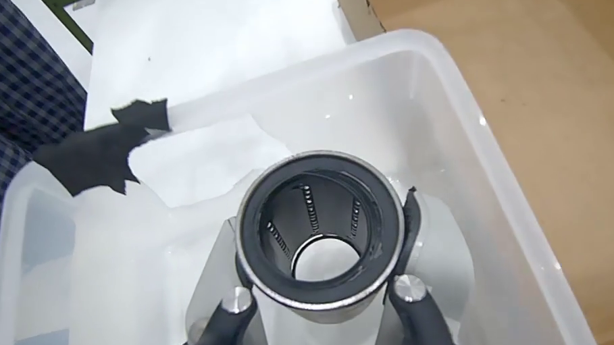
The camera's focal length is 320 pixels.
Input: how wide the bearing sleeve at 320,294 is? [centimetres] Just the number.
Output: 5.3
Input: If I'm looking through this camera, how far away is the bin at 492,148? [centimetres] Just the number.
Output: 10.3
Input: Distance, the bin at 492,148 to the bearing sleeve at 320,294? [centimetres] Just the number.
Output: 7.2
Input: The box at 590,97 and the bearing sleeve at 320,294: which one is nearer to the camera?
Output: bearing sleeve
